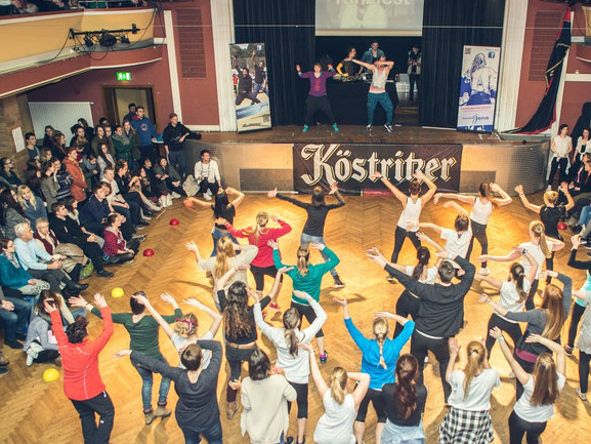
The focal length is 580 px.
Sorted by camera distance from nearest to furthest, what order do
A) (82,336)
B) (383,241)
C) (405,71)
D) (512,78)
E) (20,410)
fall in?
(82,336) → (20,410) → (383,241) → (512,78) → (405,71)

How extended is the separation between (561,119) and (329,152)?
192 inches

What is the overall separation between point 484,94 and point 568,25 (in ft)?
6.41

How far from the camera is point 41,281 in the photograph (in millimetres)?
6825

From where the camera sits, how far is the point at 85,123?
1119cm

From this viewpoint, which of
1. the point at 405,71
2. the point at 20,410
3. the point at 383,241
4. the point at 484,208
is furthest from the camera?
the point at 405,71

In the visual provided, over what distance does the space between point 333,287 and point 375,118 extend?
5.72 meters

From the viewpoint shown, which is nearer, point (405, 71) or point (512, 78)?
point (512, 78)

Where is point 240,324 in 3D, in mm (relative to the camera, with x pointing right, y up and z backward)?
(-445, -838, -4774)

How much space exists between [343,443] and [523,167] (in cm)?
815

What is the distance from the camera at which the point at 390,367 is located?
13.9ft

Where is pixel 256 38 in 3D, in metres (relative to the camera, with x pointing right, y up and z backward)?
(-0.76, 3.66, -11.73)

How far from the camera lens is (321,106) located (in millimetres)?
11408

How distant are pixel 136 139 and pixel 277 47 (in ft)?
11.0

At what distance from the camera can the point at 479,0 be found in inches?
427

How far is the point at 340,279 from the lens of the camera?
7727 mm

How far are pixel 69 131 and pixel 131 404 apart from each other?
8.55m

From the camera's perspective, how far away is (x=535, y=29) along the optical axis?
10810 millimetres

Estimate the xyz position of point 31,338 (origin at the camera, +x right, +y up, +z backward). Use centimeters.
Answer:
(-271, -121, -624)

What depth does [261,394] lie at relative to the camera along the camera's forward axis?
3978mm

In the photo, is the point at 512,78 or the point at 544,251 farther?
the point at 512,78

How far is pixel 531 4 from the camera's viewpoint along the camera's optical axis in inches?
420

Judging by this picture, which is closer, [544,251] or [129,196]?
[544,251]
